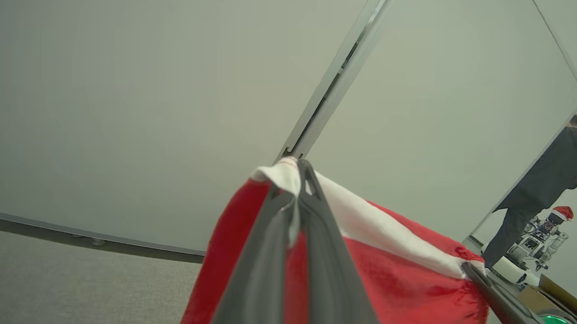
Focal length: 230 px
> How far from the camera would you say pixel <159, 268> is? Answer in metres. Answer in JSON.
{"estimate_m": 0.30}
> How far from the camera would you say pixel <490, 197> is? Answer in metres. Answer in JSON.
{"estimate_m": 0.98}
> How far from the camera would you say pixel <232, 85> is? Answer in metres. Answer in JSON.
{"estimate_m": 0.52}
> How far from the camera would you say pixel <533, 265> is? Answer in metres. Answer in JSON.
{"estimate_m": 2.58}
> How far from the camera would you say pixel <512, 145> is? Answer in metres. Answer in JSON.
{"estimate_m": 0.86}
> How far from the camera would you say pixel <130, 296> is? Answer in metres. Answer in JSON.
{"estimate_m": 0.25}
